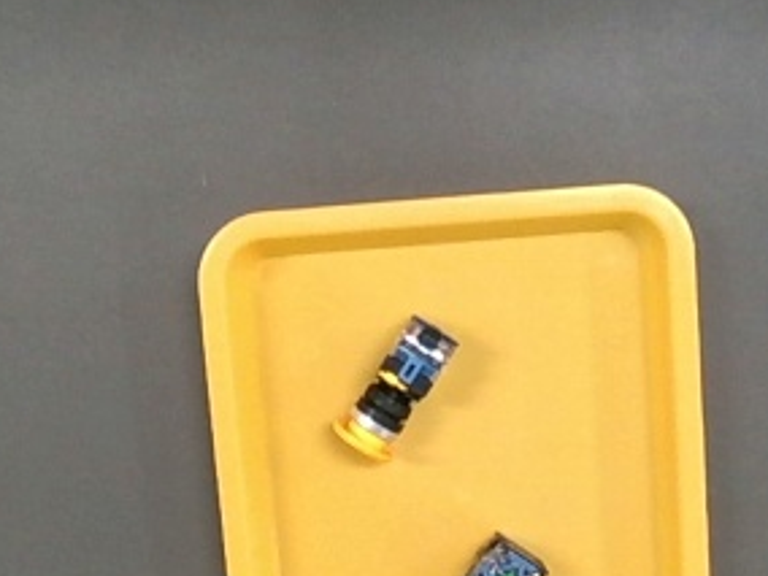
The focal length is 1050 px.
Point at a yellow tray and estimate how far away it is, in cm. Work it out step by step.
Pixel: (553, 436)
Edges: (222, 513), (705, 478)
Size in the image = √((705 − 222)² + (513 − 478)²) = 484 px
Real size ≈ 26.8 cm
Depth = focal length × real size ÷ size in the image = 1050 × 26.8 ÷ 484 = 58.1 cm
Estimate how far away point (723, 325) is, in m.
0.59
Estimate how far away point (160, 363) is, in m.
0.60
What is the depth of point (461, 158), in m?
0.58
